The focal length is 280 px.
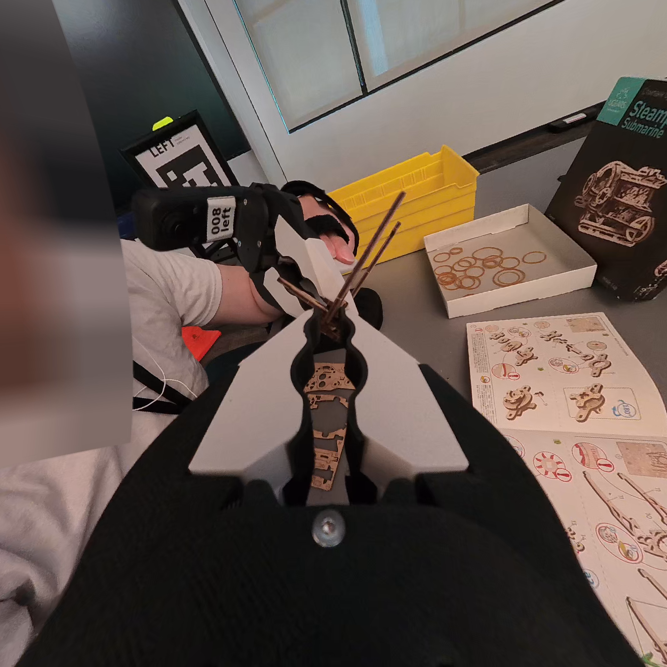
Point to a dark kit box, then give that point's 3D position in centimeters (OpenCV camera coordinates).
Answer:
(620, 195), at (31.7, -15.3, 30.8)

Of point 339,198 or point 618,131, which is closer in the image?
point 618,131

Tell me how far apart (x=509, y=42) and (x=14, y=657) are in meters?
3.316

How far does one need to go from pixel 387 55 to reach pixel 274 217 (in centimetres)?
283.3

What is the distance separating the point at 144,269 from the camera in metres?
0.393

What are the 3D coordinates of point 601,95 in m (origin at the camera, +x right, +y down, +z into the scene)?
(2.095, -1.864, 2.191)

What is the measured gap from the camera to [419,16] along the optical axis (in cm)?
199.9

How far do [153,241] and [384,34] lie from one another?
2.878 m

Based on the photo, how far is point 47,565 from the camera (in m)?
0.232

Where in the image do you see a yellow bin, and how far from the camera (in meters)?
(415, 202), 0.464 meters

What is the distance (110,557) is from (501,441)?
85mm

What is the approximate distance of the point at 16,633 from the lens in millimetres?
198

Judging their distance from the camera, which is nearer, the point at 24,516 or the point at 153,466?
the point at 153,466

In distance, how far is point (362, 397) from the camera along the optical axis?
0.270 ft

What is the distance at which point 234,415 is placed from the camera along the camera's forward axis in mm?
77

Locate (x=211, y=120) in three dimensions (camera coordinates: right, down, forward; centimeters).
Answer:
(-52.0, -91.2, 119.5)

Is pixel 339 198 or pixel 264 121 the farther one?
pixel 264 121

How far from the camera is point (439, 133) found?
239.4 cm

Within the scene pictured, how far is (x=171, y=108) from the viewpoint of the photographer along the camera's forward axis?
1.169 m

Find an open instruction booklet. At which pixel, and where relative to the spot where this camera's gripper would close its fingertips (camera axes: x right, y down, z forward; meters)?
[563,379], offset (0.224, 0.057, 0.117)
